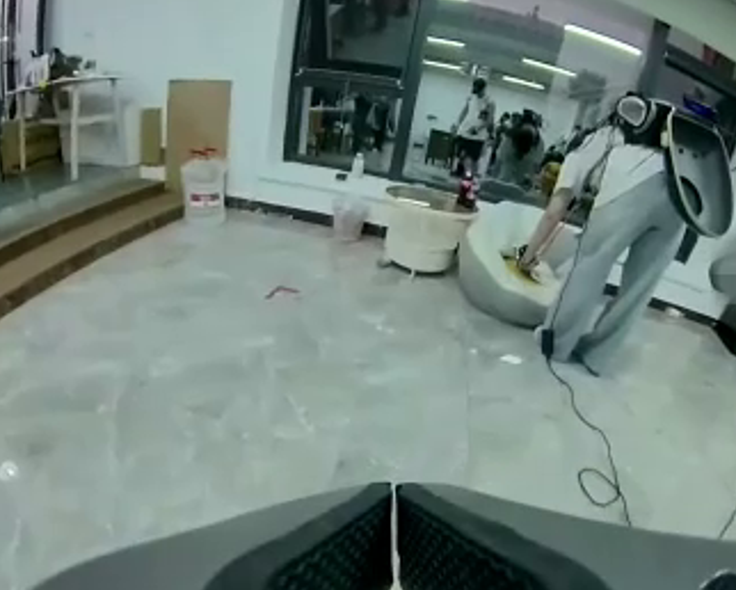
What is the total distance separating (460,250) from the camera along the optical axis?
1910mm

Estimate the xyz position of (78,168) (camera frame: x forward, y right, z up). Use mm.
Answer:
(2285, -2329, 1055)

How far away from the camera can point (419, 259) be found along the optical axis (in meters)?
1.99

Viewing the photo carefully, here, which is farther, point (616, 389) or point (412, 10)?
point (412, 10)

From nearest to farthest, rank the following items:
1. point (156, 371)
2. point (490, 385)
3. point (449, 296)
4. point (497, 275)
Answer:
point (156, 371) → point (490, 385) → point (497, 275) → point (449, 296)

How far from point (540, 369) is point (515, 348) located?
0.16 metres

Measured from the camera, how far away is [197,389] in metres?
1.05

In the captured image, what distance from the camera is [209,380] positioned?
3.615ft

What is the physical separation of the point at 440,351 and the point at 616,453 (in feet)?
2.65

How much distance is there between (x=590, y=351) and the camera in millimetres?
1421

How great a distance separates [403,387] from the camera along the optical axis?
1213mm

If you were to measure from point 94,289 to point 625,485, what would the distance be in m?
2.35

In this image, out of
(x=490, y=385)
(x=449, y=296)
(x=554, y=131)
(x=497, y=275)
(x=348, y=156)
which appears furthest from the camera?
(x=348, y=156)

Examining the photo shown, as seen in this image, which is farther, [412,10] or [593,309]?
[412,10]

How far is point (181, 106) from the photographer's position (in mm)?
2323

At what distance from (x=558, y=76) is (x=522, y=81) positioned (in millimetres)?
262

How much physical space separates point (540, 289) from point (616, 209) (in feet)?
2.10

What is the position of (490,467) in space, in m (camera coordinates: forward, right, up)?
(0.942, 0.373, -0.528)

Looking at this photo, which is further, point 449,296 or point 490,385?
point 449,296

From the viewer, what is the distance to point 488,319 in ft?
5.67

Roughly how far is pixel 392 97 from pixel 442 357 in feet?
6.44

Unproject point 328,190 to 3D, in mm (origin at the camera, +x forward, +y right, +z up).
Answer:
(2426, -288, 745)

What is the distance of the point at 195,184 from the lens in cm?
210.6
